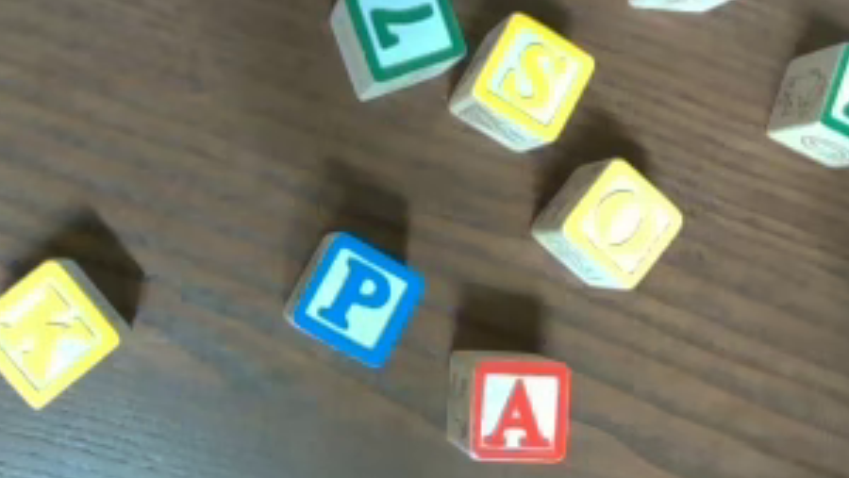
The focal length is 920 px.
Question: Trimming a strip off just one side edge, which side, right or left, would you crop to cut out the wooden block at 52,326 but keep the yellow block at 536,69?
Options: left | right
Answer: left

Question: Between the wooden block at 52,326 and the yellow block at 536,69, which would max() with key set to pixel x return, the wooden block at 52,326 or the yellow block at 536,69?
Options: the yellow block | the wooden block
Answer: the yellow block

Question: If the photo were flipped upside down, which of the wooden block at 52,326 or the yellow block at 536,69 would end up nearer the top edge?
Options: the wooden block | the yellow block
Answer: the wooden block

